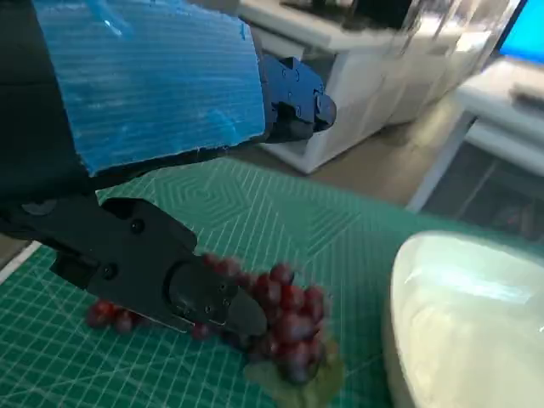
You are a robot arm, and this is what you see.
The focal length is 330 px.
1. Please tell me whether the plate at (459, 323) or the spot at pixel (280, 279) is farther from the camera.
the plate at (459, 323)
